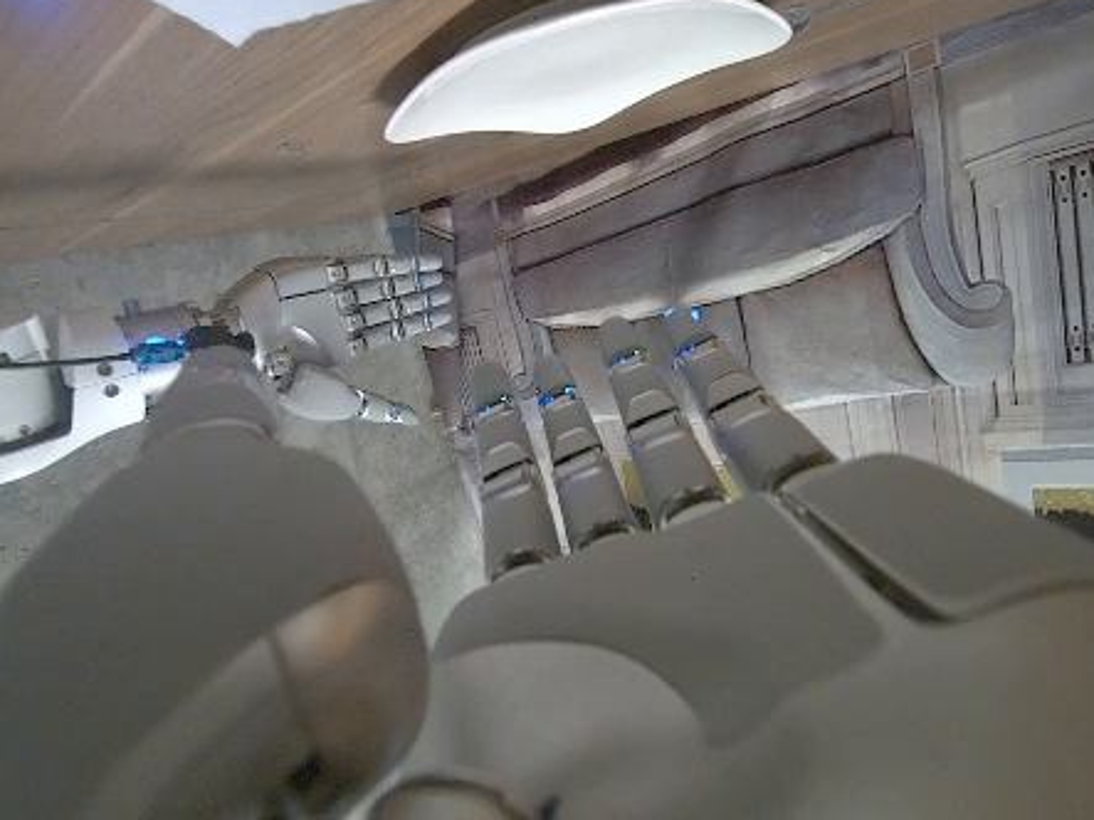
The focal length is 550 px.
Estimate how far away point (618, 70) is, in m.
0.339
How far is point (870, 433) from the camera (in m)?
0.663
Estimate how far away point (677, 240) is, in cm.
76.1
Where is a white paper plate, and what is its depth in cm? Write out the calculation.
Pixel: (584, 60)
Edge pixels: (384, 134), (765, 7)
Apparent span = sqrt((765 - 384)^2 + (134 - 7)^2) = 402 px
Physical span: about 20.8 cm
Distance = focal length * physical span / apparent span = 550 * 20.8 / 402 = 28.5 cm
